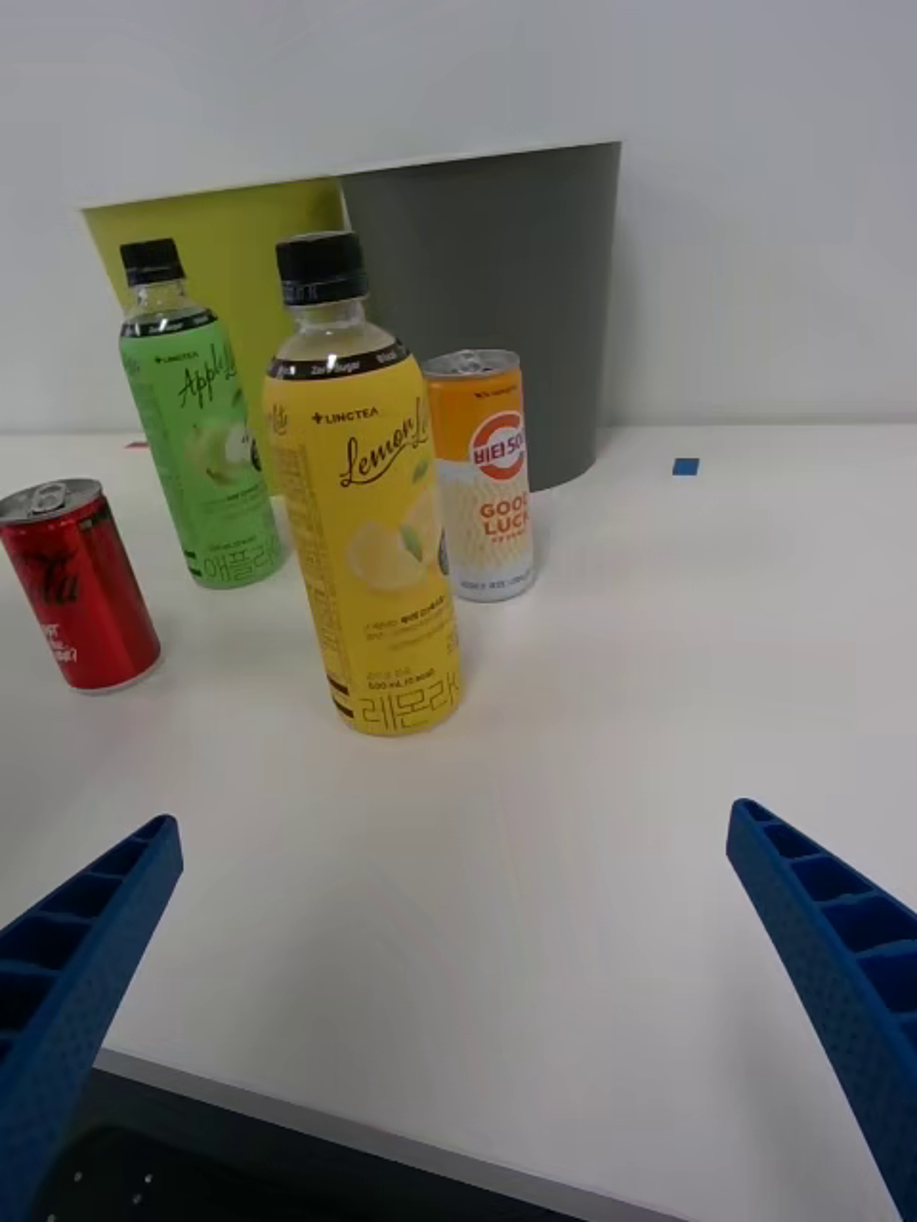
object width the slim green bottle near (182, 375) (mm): 61
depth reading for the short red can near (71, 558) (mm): 364
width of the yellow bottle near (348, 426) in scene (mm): 60
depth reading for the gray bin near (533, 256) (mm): 481
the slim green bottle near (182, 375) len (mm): 205
